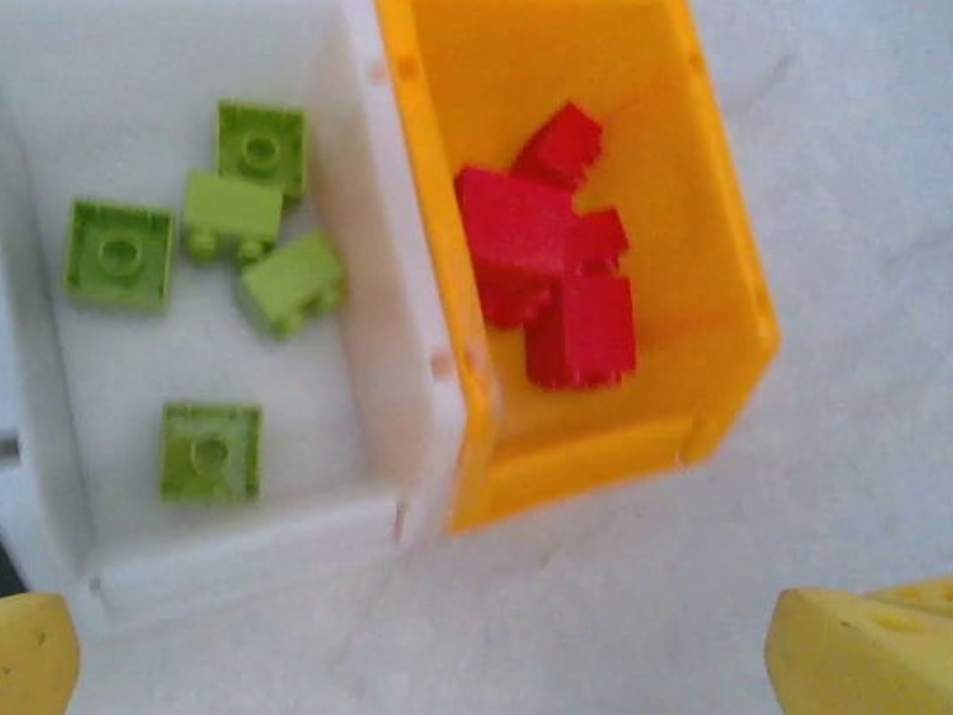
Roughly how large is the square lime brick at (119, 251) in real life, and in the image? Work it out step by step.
Actual span ≈ 3.2 cm
Edges: (114, 305), (125, 206)
Span in pixels = √((125 − 114)² + (305 − 206)²) = 100 px
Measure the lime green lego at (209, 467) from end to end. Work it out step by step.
Actual span ≈ 3.2 cm
Edges: (208, 503), (212, 406)
Span in pixels = √((212 − 208)² + (503 − 406)²) = 97 px
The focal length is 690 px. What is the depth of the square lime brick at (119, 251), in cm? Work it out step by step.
Depth = focal length × actual span ÷ span in pixels = 690 × 3.2 ÷ 100 = 22.1 cm
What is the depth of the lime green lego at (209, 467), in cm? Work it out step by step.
Depth = focal length × actual span ÷ span in pixels = 690 × 3.2 ÷ 97 = 22.8 cm
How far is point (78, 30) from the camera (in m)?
0.192
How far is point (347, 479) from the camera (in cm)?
26.3
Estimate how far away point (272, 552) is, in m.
0.212
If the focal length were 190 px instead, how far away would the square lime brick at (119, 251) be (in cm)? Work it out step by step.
Depth = focal length × actual span ÷ span in pixels = 190 × 3.2 ÷ 100 = 6.1 cm
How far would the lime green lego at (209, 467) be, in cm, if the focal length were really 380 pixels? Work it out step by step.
Depth = focal length × actual span ÷ span in pixels = 380 × 3.2 ÷ 97 = 12.5 cm
